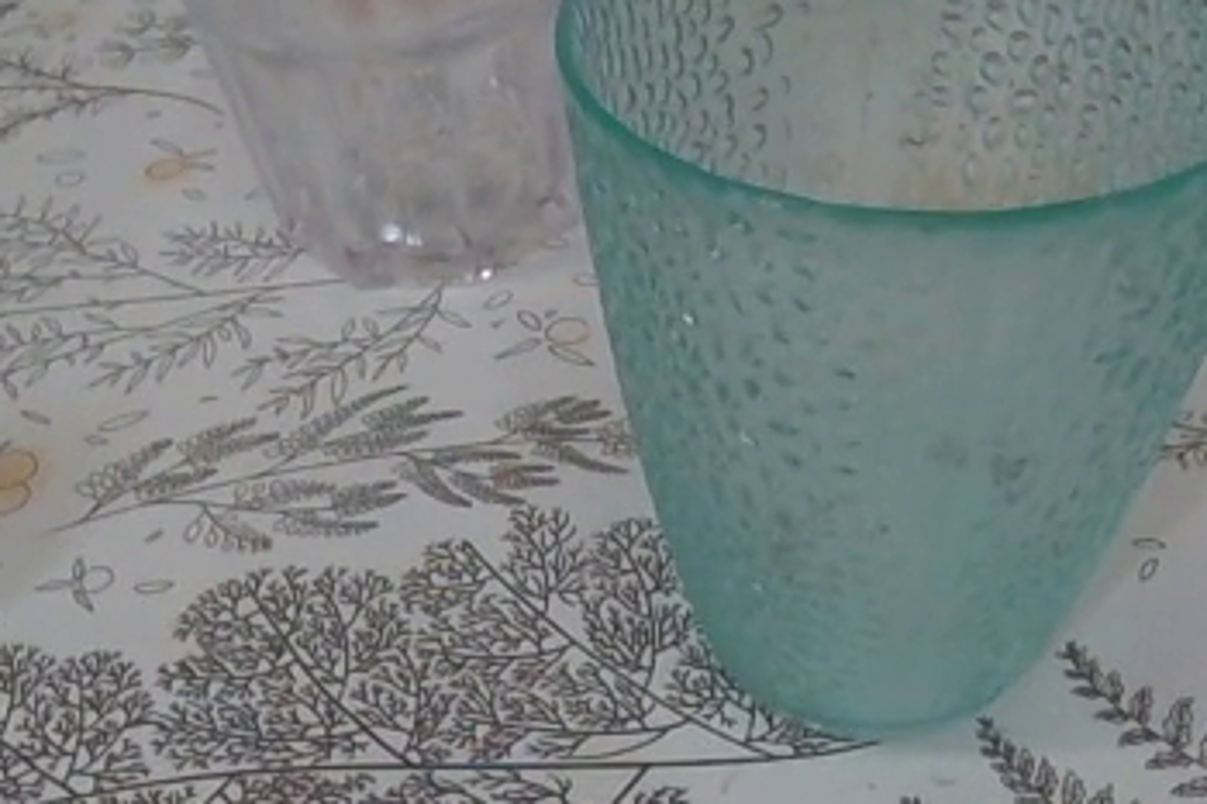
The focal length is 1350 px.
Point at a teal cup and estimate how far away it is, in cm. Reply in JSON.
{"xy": [946, 260], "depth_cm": 11.6}
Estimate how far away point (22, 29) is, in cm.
36.0
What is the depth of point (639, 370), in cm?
15.4
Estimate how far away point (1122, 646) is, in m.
0.203
